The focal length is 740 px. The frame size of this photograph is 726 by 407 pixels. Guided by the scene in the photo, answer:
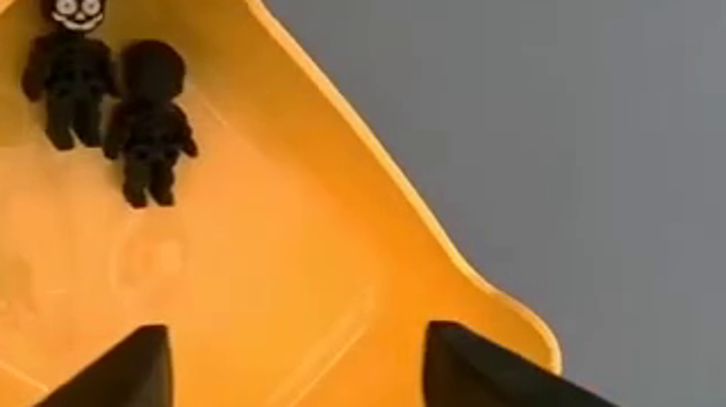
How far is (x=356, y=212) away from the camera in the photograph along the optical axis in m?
0.189

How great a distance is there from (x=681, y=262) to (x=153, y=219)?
21.6 cm

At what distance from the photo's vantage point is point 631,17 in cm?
23.9

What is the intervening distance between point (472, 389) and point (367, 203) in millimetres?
91

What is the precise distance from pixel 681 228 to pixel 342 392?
0.511 feet

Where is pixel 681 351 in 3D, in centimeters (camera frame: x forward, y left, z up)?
(33.0, -12.9, -6.2)

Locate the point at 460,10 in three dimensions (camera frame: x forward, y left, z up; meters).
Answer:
(0.202, -0.024, 0.050)

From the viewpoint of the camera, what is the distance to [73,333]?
0.166 metres

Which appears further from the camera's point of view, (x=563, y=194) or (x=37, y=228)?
(x=563, y=194)

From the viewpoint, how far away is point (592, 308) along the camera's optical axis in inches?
11.19

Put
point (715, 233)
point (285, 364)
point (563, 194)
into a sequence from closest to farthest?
point (285, 364), point (563, 194), point (715, 233)

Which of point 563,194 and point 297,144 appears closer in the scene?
point 297,144

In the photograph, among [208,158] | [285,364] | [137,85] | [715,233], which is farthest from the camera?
[715,233]

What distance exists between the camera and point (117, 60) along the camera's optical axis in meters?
0.148

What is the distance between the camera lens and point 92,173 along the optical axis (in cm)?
15.5

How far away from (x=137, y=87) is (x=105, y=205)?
30 millimetres

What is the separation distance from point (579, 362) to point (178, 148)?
19.5cm

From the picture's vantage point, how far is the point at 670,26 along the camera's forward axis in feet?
0.819

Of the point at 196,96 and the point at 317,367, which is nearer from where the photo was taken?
the point at 196,96

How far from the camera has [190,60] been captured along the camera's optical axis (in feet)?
0.511

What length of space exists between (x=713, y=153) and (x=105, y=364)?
0.257m

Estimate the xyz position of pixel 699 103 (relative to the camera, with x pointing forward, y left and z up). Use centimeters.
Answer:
(27.3, -11.0, 3.3)

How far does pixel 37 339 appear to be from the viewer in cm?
16.1
